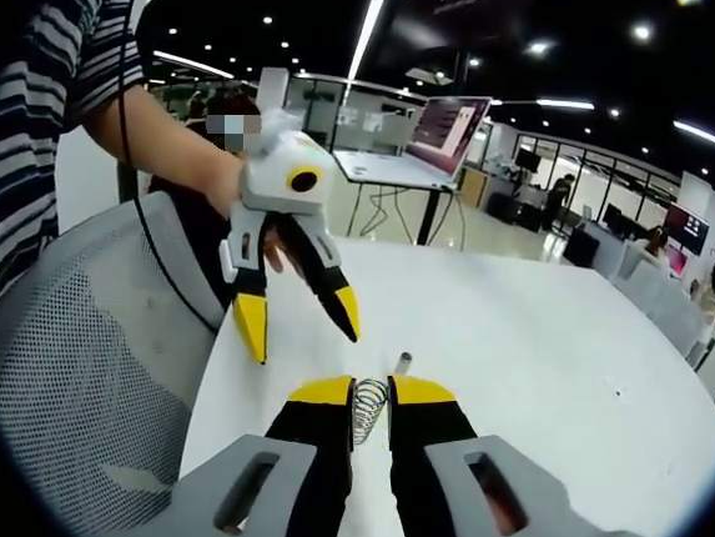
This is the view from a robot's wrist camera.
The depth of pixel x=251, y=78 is 415.1 centimetres.
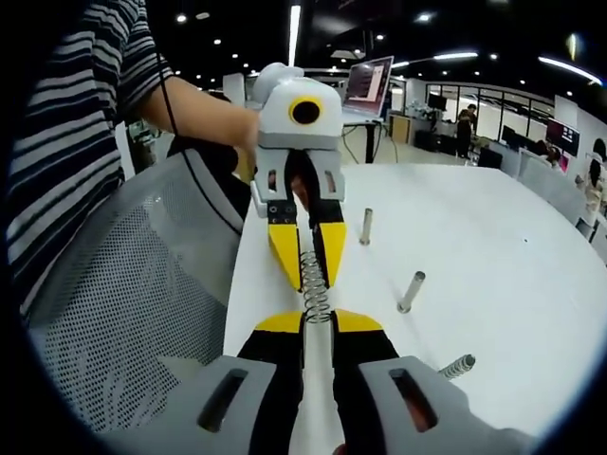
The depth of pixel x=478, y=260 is 24.3 centimetres.
